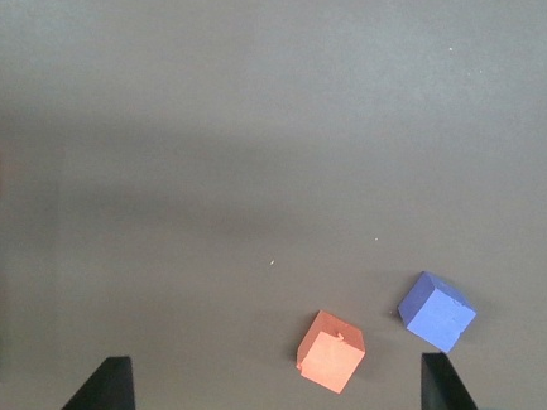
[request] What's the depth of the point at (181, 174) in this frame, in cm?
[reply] 59.7
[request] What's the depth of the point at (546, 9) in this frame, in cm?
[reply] 51.5
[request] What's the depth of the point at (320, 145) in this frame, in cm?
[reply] 57.4
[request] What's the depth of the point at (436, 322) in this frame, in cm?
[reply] 54.9
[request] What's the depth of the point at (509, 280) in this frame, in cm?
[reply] 58.8
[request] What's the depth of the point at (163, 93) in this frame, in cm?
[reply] 57.7
